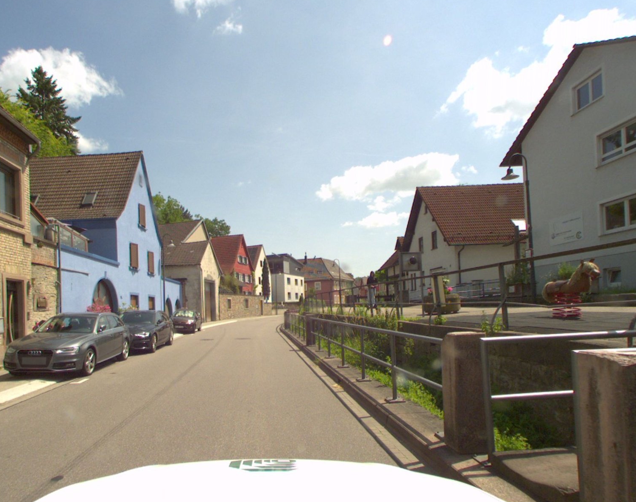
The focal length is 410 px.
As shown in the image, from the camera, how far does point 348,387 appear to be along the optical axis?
726cm

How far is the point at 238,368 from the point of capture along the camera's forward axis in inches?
387

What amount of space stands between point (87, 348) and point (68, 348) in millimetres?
404

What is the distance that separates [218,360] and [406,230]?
89.7ft

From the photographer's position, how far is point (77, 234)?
55.9 feet

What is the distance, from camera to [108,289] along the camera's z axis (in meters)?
20.2

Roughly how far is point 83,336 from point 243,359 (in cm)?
447

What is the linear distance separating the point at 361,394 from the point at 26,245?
1154cm

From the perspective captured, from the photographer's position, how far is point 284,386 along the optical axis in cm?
755

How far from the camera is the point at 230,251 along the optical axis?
56797 millimetres

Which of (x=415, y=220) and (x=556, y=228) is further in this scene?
(x=415, y=220)

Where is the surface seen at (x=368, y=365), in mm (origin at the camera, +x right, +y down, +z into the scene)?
(1073, 2562, 9258)

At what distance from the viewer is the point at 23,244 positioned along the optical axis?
1177cm

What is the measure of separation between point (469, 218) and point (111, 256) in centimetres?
2372

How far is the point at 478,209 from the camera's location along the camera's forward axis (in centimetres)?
3198

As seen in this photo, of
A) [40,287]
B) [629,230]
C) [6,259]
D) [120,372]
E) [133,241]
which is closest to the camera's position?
[120,372]

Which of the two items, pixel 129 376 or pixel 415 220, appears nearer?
pixel 129 376

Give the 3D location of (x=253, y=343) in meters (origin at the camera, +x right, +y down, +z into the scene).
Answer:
(-2.86, 3.91, 17.09)

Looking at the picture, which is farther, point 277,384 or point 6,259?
point 6,259

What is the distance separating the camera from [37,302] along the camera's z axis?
1329 centimetres

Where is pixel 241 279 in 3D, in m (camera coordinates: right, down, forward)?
(-11.12, 4.04, 56.54)

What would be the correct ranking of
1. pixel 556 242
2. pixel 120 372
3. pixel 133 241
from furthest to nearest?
pixel 133 241
pixel 556 242
pixel 120 372

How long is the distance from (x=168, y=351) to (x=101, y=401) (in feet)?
25.8
